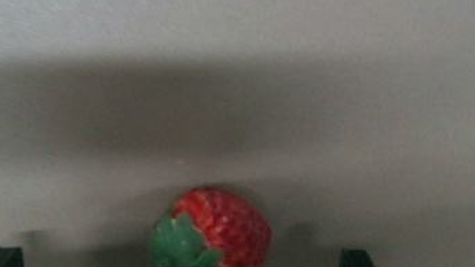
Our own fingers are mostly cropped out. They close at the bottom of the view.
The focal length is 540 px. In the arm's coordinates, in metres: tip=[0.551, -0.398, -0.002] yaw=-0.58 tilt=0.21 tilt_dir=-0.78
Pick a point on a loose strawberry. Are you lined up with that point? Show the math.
Loose strawberry: pixel (212, 244)
Going straight down, the gripper lands at: (182, 261)
Offset right in the picture ≈ 0.006 m
Offset up in the picture ≈ 0.012 m
Picture right, in the arm's axes = (cos(yaw), sin(yaw)) = (cos(-0.58), sin(-0.58)) = (0.836, -0.548)
Picture up, in the arm's axes = (-sin(yaw), cos(yaw)) = (0.548, 0.836)
Move = offset right × picture right + offset up × picture up = 0.006 × (0.836, -0.548) + 0.012 × (0.548, 0.836) = (0.012, 0.007) m
Goal = tip + move = (0.551, -0.398) + (0.012, 0.007) = (0.563, -0.391) m
Distance to move = √(0.012² + 0.007²) = 0.014 m
Lined up (within 0.02 m)? 0.014 < 0.02, so yes
